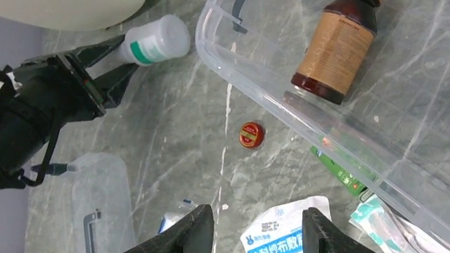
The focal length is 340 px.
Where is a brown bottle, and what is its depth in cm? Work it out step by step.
Position in the image: (346, 30)
Opposite edges: (320, 19), (371, 43)
Span in the image = √((371 − 320)² + (43 − 19)²) = 56 px
Actual span ≈ 4.2 cm
Depth = focal length × actual span ÷ span in the image = 340 × 4.2 ÷ 56 = 25.5 cm
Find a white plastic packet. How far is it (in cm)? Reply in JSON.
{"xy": [273, 239], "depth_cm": 30.4}
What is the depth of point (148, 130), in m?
0.445
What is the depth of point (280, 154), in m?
0.325
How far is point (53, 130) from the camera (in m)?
0.359
